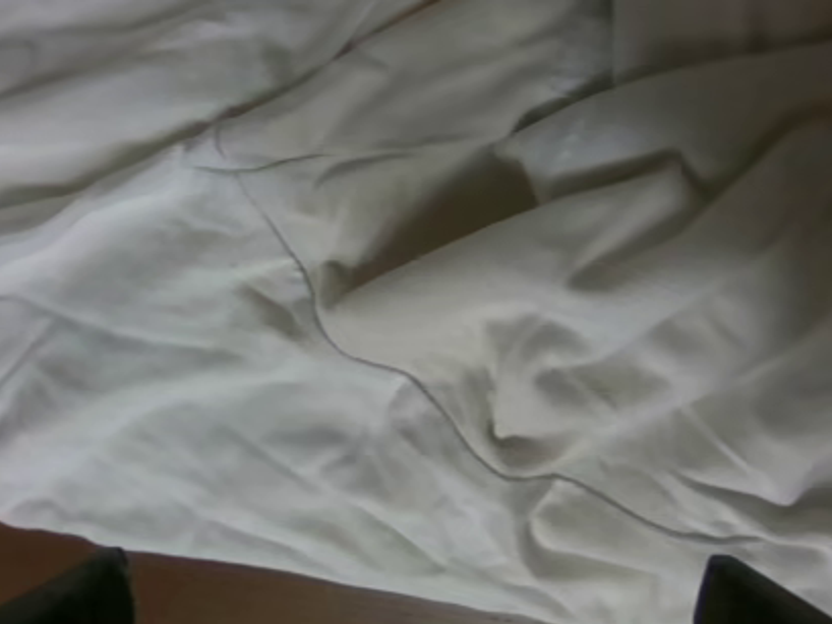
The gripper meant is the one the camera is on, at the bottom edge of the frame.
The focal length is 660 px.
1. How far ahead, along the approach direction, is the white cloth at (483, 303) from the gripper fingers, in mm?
43 mm
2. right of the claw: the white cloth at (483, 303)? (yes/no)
yes
